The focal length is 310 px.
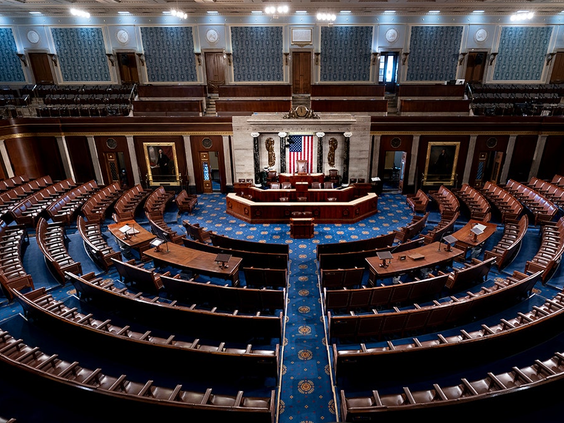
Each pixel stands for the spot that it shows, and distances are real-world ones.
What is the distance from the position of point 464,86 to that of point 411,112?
134 inches

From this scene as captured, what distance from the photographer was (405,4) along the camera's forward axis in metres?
15.1

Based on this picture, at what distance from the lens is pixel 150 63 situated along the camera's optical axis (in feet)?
58.9

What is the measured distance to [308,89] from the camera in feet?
59.0

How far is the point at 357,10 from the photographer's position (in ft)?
52.8

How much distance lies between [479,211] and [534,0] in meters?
11.5

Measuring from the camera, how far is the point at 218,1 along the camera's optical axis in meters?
15.0

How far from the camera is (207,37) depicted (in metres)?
17.3

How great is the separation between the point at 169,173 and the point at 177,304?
34.8ft

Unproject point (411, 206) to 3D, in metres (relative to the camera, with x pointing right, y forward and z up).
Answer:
(5.55, 13.14, 0.21)

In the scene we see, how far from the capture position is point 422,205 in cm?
1240

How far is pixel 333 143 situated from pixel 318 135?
0.92 meters

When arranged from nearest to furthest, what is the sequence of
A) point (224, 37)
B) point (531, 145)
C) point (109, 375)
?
point (109, 375)
point (531, 145)
point (224, 37)

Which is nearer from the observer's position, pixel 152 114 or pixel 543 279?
pixel 543 279

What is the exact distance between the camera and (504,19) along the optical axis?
53.0 ft

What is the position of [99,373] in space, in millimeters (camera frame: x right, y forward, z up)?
(-2384, 4280, -2140)

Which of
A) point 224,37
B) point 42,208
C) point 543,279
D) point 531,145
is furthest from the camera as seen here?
point 224,37

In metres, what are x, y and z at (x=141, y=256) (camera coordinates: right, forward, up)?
(-3.71, 8.61, -1.21)

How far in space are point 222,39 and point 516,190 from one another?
16.2 m

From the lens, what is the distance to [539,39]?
1650 cm

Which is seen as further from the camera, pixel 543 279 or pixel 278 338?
pixel 543 279

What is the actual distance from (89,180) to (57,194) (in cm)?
331

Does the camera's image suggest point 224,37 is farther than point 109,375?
Yes
